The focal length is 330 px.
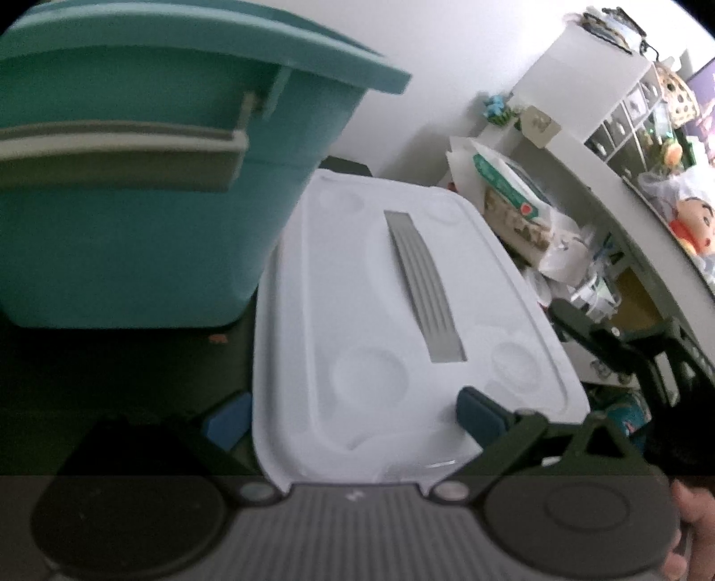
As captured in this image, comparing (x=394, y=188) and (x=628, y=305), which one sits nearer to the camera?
(x=394, y=188)

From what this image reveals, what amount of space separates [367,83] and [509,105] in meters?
0.452

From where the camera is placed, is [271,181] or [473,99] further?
[473,99]

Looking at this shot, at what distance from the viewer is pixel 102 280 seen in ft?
0.361

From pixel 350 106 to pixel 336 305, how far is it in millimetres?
118

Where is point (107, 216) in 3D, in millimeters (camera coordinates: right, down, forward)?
(-84, -33, 86)

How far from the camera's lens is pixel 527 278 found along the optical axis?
315mm

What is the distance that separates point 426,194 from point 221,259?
0.757 feet

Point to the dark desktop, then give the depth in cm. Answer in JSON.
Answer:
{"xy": [111, 370], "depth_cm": 13.2}

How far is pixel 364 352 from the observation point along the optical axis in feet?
0.572

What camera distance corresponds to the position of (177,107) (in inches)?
2.51

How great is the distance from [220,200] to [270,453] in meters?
0.105

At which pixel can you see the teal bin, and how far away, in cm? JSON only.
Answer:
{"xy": [134, 250], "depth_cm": 10.4}

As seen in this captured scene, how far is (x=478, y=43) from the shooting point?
0.311 m

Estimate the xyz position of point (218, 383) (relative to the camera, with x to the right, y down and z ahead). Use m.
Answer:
(-0.071, 0.037, 0.159)

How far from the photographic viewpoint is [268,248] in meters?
0.144

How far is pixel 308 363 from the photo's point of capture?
6.37 inches

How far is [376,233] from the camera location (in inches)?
9.54
